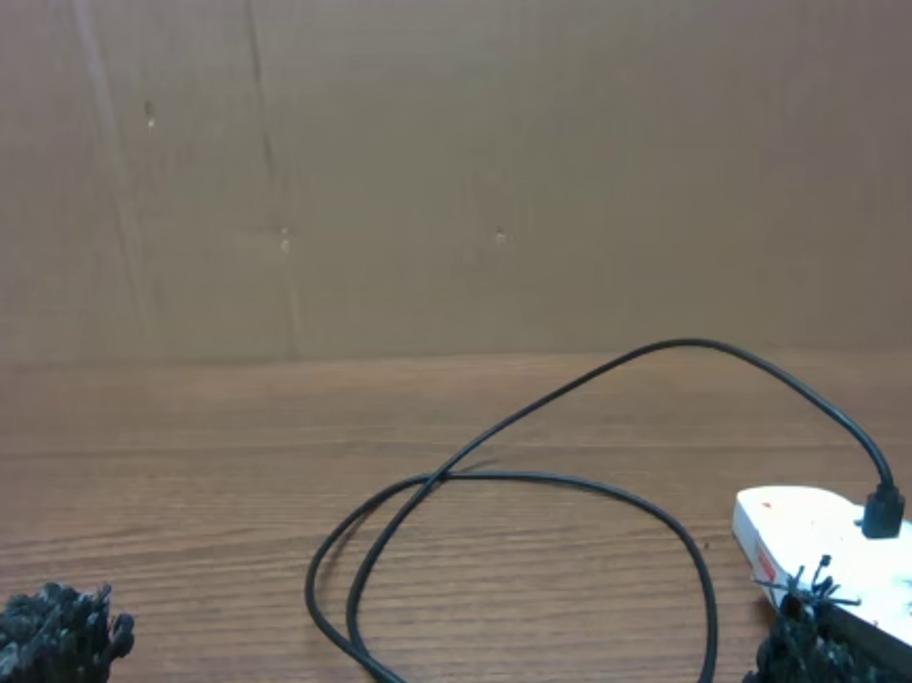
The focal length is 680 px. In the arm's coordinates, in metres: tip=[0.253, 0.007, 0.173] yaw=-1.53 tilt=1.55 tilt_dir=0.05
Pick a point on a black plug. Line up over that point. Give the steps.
Black plug: pixel (883, 512)
Going straight down, the gripper lands: below the image
Error right in the image ≈ 0.181 m
Error up in the image ≈ 0.164 m
Image right, in the arm's axes = (cos(yaw), sin(yaw)) = (cos(-1.53), sin(-1.53)) = (0.041, -0.999)
Image up, in the arm's axes = (-sin(yaw), cos(yaw)) = (0.999, 0.041)
Move = error right * image right + error up * image up = 0.181 * (0.041, -0.999) + 0.164 * (0.999, 0.041) = (0.171, -0.174) m
Target = tip + move = (0.253, 0.007) + (0.171, -0.174) = (0.424, -0.167) m
Length of the move = sqrt(0.171^2 + (-0.174)^2) = 0.244 m
Lined up already (within 0.02 m)? 0.244 >= 0.02, so no
